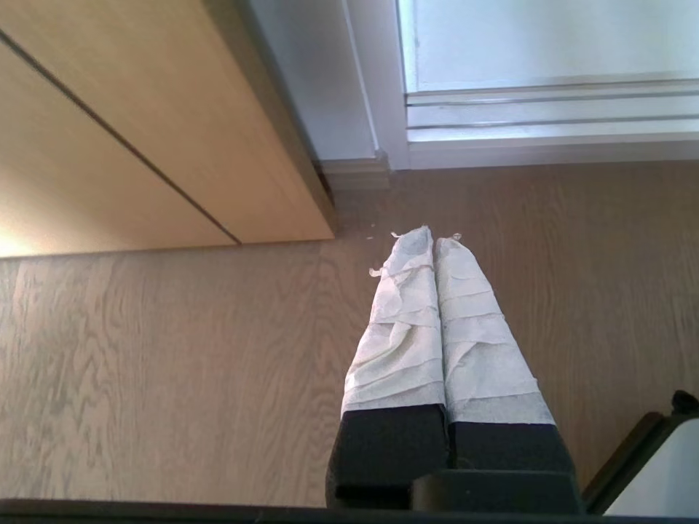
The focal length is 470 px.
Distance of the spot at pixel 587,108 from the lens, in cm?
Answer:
It's 71.8 centimetres away.
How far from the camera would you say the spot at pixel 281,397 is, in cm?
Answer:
Its depth is about 73.0 centimetres.
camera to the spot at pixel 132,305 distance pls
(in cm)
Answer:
It's about 81.7 centimetres away.
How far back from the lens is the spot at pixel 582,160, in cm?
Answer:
Roughly 76.5 centimetres.
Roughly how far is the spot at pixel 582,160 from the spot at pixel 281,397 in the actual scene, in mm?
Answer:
My estimate is 622 millimetres.
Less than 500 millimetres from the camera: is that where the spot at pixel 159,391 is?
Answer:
No.
